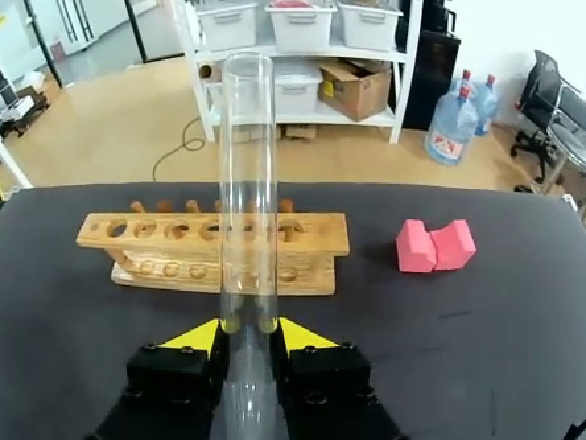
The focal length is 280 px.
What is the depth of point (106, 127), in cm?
206.4
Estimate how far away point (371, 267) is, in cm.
27.7
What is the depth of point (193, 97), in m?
2.136
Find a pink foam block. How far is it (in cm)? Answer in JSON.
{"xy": [454, 242], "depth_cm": 24.3}
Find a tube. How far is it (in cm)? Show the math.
Position in the image: (246, 136)
Edges: (222, 275), (276, 275)
Apparent size = 276 - 222 = 54 px
True size ≈ 2.0 cm
Depth = focal length × true size / apparent size = 280 × 2.0 / 54 = 10.4 cm
